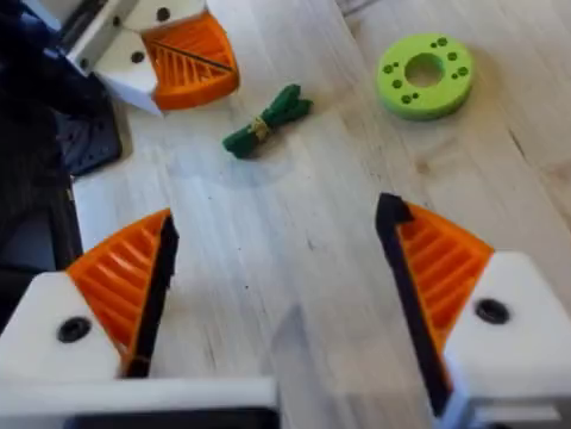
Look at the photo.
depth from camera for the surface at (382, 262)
41.7 cm

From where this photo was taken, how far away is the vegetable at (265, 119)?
45.6 cm

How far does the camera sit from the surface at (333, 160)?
45.7 cm

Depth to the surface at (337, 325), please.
40.7 cm

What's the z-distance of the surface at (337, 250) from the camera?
42.8 cm

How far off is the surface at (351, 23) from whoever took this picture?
50.5 cm

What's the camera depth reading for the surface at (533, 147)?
42.2 cm

